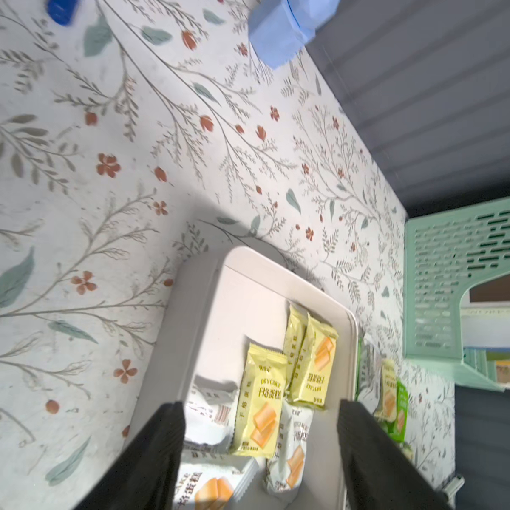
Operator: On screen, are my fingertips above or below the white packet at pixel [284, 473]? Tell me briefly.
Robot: In the frame, the fingertips are above the white packet at pixel [284, 473].
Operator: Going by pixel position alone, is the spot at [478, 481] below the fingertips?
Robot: Yes.
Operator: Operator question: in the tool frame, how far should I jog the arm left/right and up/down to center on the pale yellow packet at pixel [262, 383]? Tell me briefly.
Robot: Move 5mm to the right and 122mm down.
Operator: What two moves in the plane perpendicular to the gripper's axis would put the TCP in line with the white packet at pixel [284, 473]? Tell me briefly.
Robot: Move 25mm to the right and 187mm down.
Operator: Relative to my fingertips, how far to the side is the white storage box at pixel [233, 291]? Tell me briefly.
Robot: I'd say 21mm to the left.
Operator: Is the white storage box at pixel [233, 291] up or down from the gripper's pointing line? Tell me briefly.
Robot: Move down.
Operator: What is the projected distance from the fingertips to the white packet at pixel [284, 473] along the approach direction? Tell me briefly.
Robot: About 81mm, forward only.
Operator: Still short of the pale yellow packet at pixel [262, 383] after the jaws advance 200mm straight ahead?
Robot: no
